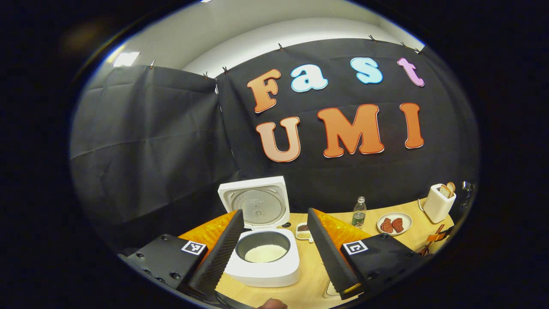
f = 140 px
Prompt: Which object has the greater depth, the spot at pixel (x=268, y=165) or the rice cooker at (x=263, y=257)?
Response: The spot at pixel (x=268, y=165) lies farther out.

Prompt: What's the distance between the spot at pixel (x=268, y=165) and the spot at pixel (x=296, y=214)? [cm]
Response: ~45.6 centimetres

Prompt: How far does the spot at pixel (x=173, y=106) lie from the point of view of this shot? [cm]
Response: It's about 67.0 centimetres away.

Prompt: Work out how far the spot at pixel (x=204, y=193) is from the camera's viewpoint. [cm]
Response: 79.4 centimetres or so.

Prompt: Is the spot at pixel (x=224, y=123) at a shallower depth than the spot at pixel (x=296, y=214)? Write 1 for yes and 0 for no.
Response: 0

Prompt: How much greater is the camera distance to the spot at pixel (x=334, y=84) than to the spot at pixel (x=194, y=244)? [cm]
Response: Around 60.1 centimetres, I think.

